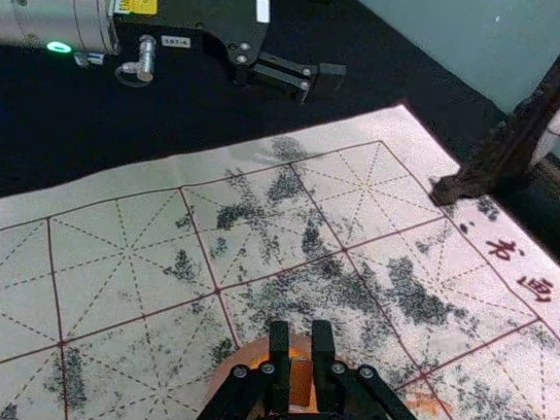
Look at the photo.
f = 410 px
1. Measure the surface at (366, 320) to the surface at (255, 390), straight line.
roughly 0.157 m
2. Distance from camera to the orange block at (302, 380): does it exceed 0.078 m? Answer yes or no.
yes
3. depth from camera for the dish at (237, 356)
roughly 0.233 m
4. Quick one: the surface at (384, 245) or the surface at (366, 320), which is farther out from the camera?
the surface at (384, 245)
5. What distance separates the surface at (138, 218) from the camera?
roughly 0.305 m
6. Identify whichever of the surface at (431, 68) and the surface at (174, 222) lies farther from the camera.
the surface at (431, 68)
7. Camera distance of the surface at (255, 390)?
roughly 0.126 m
